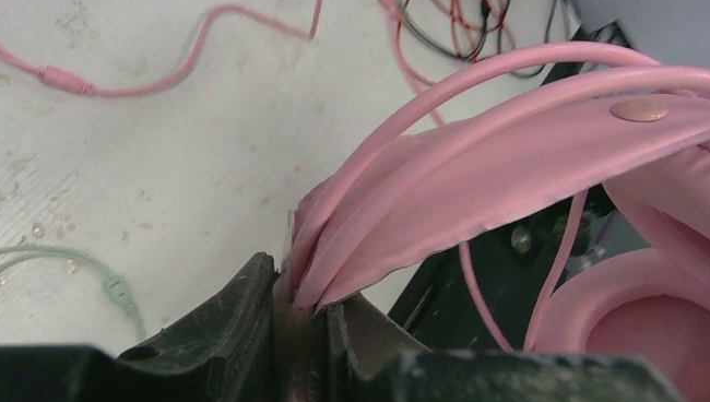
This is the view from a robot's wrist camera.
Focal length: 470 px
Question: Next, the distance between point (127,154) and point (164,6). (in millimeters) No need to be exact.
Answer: 126

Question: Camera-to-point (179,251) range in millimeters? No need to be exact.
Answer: 349

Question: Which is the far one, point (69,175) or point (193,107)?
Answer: point (193,107)

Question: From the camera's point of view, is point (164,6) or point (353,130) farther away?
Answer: point (353,130)

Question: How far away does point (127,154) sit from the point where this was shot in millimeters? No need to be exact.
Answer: 338

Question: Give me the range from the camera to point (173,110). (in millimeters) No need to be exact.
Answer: 361

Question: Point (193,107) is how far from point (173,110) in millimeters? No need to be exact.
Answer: 17

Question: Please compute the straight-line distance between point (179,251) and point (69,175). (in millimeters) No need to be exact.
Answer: 94

